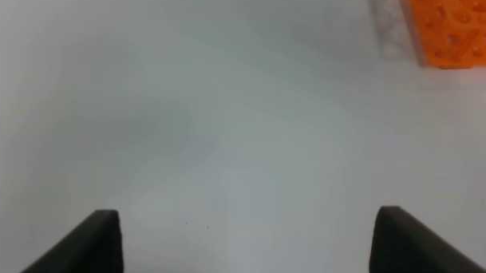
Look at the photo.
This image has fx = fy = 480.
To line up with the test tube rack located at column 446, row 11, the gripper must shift right.
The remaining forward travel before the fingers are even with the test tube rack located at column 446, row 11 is 12 in.
